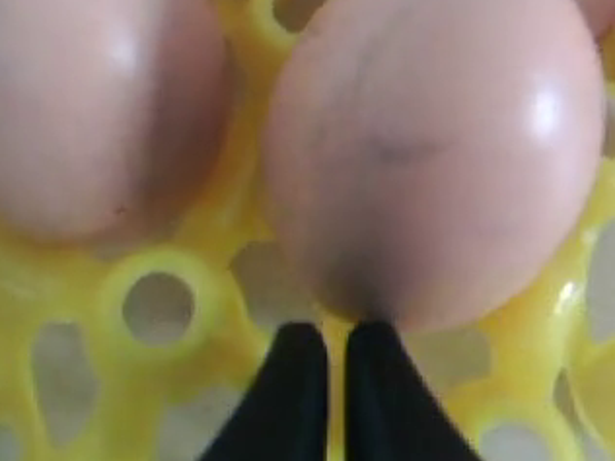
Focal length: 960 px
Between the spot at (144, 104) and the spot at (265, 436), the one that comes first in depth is the spot at (265, 436).
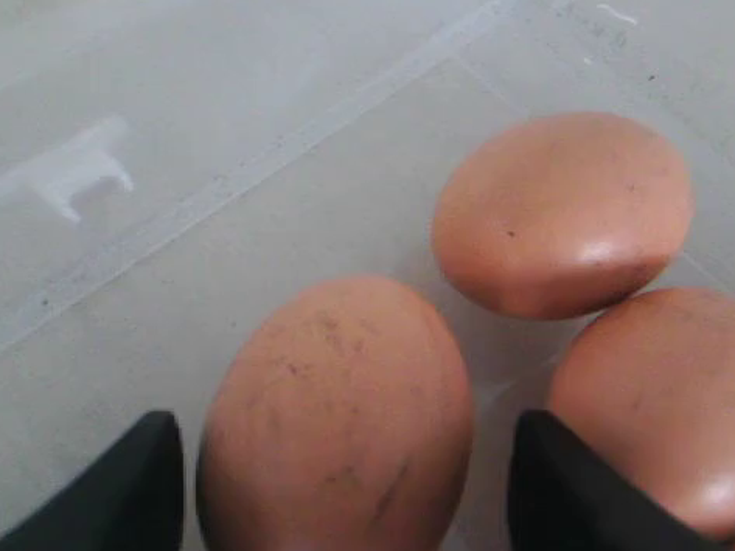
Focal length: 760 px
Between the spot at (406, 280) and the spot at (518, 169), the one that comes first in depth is the spot at (518, 169).
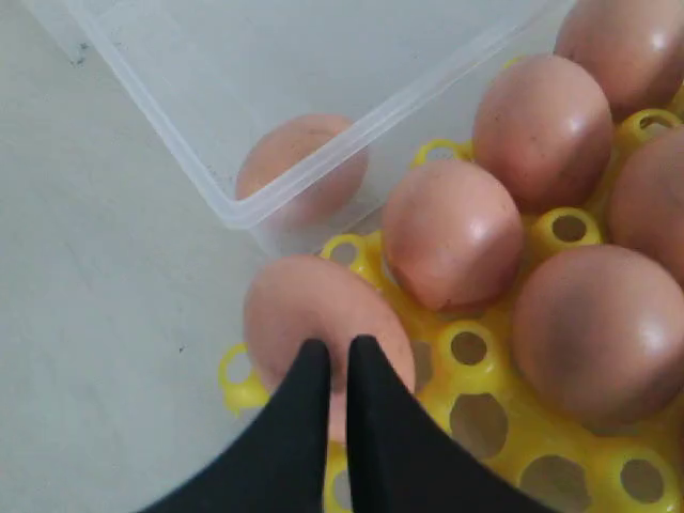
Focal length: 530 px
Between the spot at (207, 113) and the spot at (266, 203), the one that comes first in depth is the spot at (266, 203).
